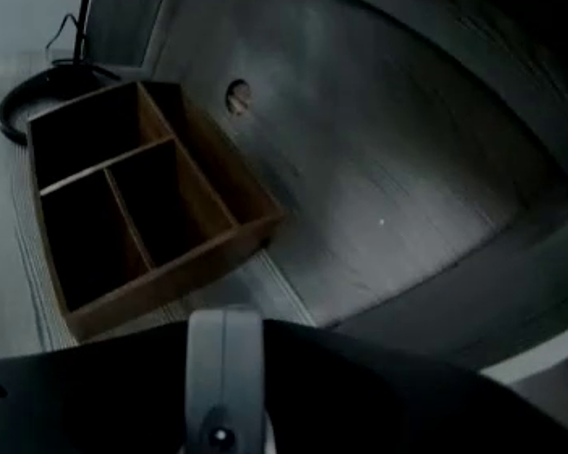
nearer to lens (pixel <258, 296> / the wooden box @ <143, 201>): The wooden box @ <143, 201>.
z offset pixel <146, 15> from pixel <408, 167>: 12.5 centimeters.
dist pixel <408, 167> to the wooden box @ <143, 201>: 22.9 centimeters.
pixel <408, 96> range from camera: 18.0 centimeters.
